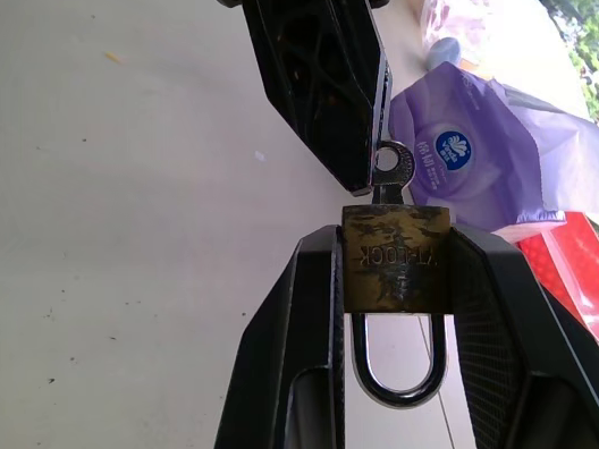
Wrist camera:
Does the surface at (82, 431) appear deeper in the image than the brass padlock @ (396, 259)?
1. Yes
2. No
1
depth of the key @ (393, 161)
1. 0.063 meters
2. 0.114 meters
2
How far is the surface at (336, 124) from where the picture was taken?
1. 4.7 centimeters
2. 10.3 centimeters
2
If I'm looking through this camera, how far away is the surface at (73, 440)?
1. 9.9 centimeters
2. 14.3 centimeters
2
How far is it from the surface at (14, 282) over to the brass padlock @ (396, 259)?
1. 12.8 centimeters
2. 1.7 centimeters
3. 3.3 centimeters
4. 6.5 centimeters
1
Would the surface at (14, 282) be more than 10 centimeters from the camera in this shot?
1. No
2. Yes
2
